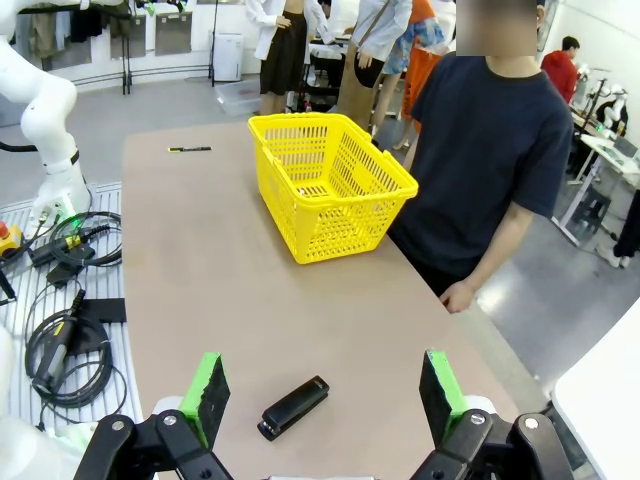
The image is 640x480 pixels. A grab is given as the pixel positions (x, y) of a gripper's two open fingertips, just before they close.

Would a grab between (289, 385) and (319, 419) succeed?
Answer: Yes

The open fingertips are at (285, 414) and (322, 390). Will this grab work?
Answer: No

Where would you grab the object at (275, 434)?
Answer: [[280, 387], [306, 435]]

